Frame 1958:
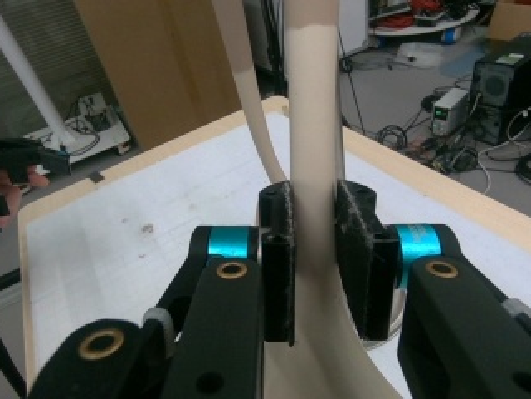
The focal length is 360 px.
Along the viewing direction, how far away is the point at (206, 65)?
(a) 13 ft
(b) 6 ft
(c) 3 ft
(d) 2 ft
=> (b)
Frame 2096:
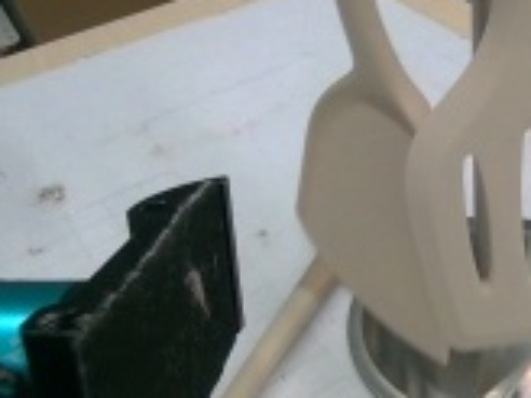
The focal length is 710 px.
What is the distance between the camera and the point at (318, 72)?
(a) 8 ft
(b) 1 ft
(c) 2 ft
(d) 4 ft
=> (c)
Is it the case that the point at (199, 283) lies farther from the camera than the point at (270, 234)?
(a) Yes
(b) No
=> (b)
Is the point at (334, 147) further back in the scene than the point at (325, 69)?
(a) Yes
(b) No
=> (b)
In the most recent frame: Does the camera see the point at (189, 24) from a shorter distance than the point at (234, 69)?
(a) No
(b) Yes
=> (a)
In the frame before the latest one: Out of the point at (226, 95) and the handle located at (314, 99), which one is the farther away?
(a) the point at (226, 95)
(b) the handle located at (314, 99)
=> (a)
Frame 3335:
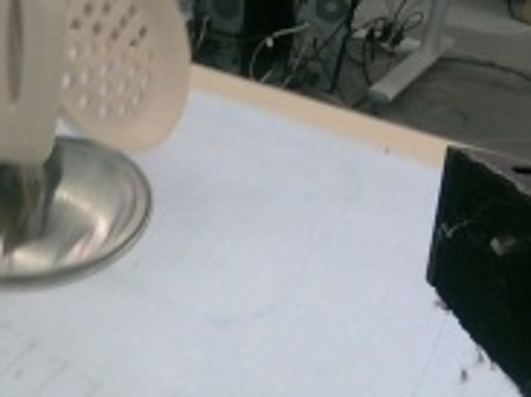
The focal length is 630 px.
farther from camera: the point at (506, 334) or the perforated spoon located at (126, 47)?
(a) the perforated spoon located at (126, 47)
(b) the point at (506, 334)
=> (a)
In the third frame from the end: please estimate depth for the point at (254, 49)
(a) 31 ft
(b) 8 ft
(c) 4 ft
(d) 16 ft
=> (b)
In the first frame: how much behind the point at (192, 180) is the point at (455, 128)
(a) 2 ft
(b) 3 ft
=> (b)
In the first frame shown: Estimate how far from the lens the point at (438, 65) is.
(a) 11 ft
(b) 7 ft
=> (b)
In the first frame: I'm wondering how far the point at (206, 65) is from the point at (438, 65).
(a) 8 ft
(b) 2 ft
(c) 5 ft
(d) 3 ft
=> (c)
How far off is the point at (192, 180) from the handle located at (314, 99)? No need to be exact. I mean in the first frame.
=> 2 ft
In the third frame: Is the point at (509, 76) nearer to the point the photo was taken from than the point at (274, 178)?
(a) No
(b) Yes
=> (a)
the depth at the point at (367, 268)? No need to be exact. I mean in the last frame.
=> 1 ft
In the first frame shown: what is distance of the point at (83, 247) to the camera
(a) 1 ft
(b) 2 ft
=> (b)
